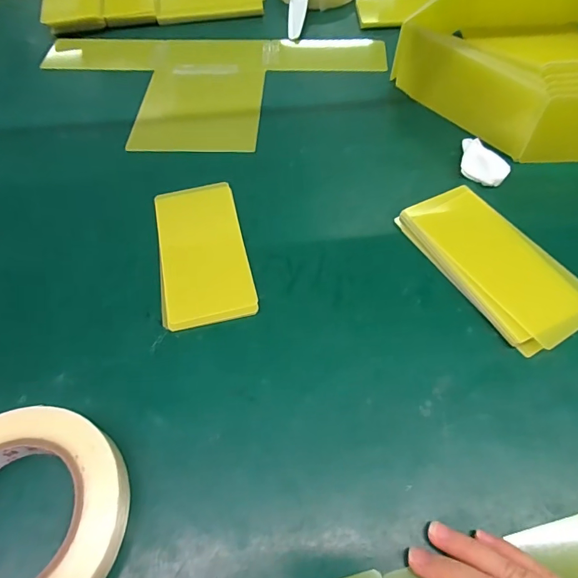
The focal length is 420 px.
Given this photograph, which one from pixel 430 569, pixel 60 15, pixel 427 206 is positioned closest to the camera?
pixel 430 569

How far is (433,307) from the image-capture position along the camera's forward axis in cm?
32.3

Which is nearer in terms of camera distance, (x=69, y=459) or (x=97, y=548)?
(x=97, y=548)

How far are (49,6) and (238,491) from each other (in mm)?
624

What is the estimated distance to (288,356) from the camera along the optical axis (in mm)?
303

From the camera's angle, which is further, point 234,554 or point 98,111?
point 98,111

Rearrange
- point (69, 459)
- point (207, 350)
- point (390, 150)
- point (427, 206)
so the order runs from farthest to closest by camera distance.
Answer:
point (390, 150), point (427, 206), point (207, 350), point (69, 459)

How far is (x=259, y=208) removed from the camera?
1.257 feet

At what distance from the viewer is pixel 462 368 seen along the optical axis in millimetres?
293

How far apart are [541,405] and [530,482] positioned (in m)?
0.052

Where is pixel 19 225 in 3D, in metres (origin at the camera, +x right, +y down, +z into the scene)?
(-0.237, -0.055, 0.370)

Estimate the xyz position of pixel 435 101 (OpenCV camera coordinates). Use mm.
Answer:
(154, -197, 443)

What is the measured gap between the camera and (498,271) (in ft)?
1.049

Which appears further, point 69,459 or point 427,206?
point 427,206

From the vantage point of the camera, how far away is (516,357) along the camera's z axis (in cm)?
29.7

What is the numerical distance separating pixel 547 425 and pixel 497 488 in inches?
2.22

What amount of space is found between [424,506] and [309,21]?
56.7cm

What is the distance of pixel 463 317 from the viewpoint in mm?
316

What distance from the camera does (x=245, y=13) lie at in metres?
0.563

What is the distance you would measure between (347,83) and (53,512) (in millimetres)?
489

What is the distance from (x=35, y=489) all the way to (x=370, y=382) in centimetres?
22.3

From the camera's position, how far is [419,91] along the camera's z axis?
0.450 metres

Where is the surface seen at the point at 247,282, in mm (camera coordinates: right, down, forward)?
(-33, -5, 331)
